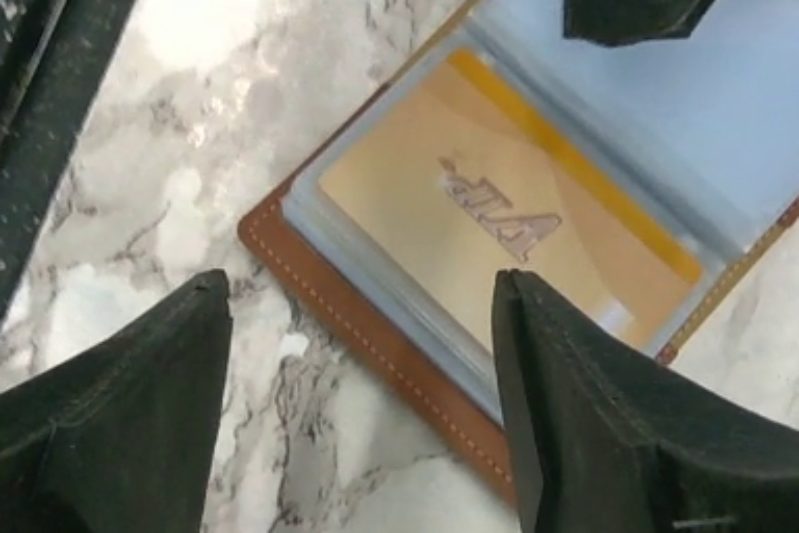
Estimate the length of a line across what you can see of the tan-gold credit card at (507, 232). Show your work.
Actual span ≈ 5.2 cm
Edge pixels: (441, 304), (580, 155)
Span in pixels = sqrt((580 - 441)^2 + (304 - 155)^2) = 204 px
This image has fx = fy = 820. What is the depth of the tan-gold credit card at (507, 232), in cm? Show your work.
Distance from the camera = focal length * actual span / span in pixels = 820 * 5.2 / 204 = 20.9 cm
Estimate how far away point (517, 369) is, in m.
0.139
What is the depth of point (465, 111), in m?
0.209
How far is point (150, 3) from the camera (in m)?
0.227
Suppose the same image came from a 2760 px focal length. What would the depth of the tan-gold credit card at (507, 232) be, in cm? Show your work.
Distance from the camera = focal length * actual span / span in pixels = 2760 * 5.2 / 204 = 70.4 cm
